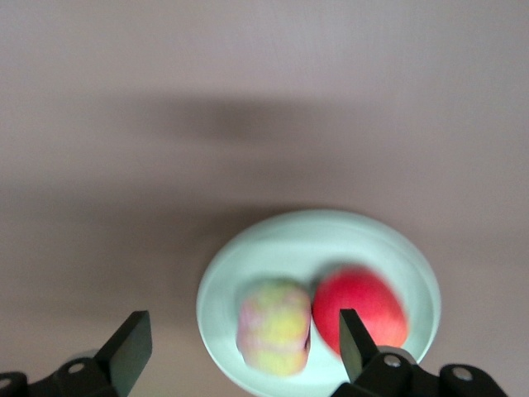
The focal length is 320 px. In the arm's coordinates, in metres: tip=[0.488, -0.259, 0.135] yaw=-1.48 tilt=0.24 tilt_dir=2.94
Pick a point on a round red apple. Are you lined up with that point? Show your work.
Round red apple: at (355, 289)
Where the gripper would land: (263, 212)
Offset right in the picture ≈ 0.078 m
Offset up in the picture ≈ -0.046 m
Picture right, in the arm's axes = (cos(yaw), sin(yaw)) = (cos(-1.48), sin(-1.48)) = (0.091, -0.996)
Picture up, in the arm's axes = (-sin(yaw), cos(yaw)) = (0.996, 0.091)
Move = offset right * picture right + offset up * picture up = 0.078 * (0.091, -0.996) + (-0.046) * (0.996, 0.091) = (-0.039, -0.082) m
Goal = tip + move = (0.488, -0.259) + (-0.039, -0.082) = (0.449, -0.341) m
Length of the move = sqrt((-0.039)^2 + (-0.082)^2) = 0.091 m
Lined up (within 0.02 m)? 0.091 >= 0.02, so no
